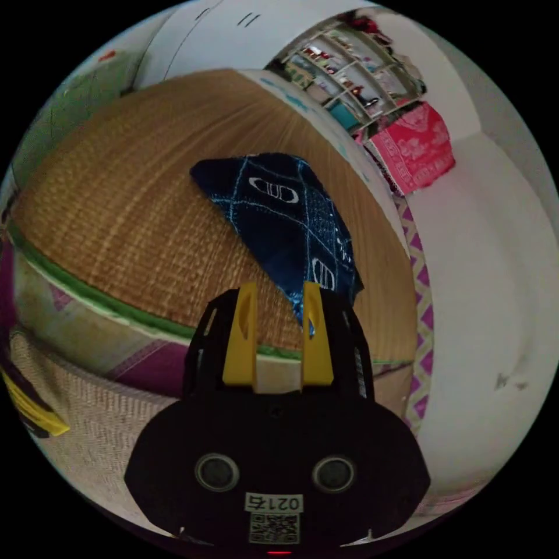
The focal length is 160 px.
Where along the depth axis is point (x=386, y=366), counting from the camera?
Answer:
57.3 cm
